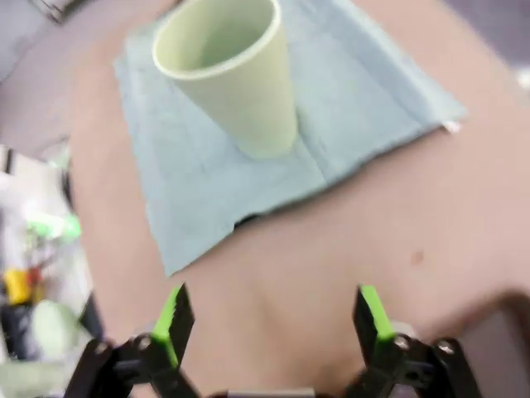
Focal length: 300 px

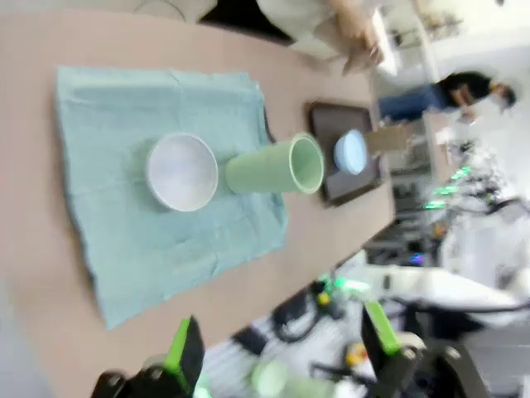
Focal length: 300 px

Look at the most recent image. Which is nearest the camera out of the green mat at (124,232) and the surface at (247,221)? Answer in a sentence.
It's the green mat at (124,232).
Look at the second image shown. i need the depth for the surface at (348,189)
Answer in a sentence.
It's about 937 mm away.
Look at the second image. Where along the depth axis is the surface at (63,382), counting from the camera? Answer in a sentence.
It's roughly 315 mm from the lens.
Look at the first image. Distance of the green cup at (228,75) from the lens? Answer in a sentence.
The depth is 147 mm.
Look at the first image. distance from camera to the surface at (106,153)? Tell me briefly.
Around 371 mm.
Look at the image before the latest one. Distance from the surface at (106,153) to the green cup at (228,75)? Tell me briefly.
Roughly 303 mm in a straight line.
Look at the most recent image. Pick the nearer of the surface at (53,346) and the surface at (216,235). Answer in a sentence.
The surface at (53,346) is in front.
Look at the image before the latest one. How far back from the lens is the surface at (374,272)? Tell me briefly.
Around 257 mm.
